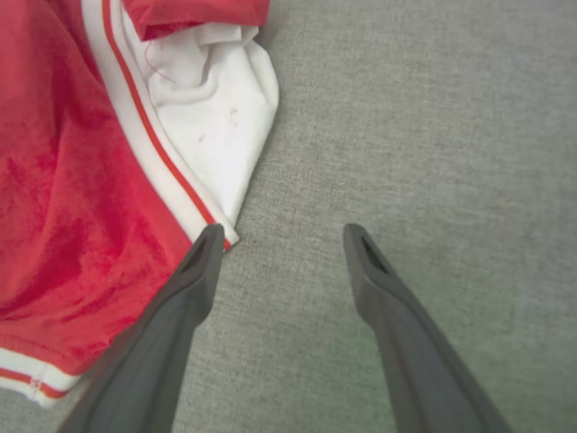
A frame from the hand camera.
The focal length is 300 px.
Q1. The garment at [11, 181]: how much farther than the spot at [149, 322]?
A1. About 61mm

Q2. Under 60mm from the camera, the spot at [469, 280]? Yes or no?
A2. No

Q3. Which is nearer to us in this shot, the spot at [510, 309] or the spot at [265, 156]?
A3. The spot at [510, 309]

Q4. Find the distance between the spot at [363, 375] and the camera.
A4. About 110mm

